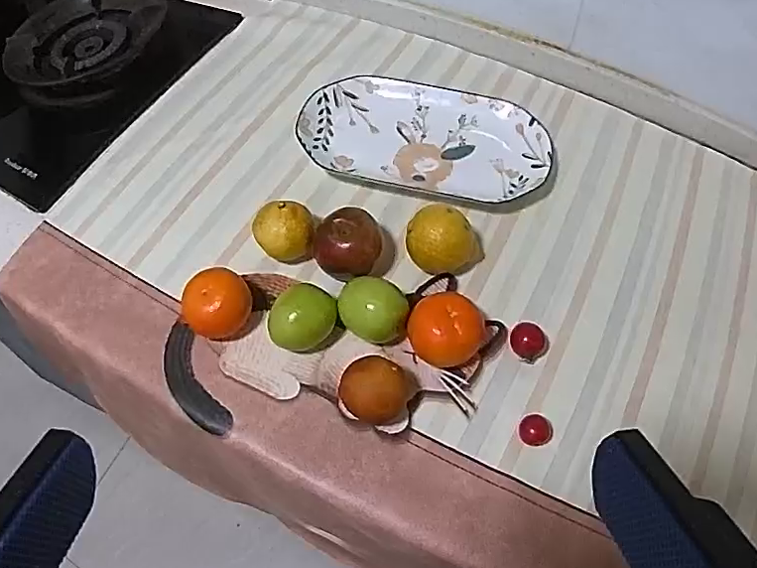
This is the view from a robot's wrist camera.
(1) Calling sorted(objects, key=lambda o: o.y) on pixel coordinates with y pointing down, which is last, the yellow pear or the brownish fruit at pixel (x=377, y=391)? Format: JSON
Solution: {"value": "the brownish fruit"}
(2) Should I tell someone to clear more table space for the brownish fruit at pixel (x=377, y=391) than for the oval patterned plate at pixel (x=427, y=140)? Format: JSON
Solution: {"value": "no"}
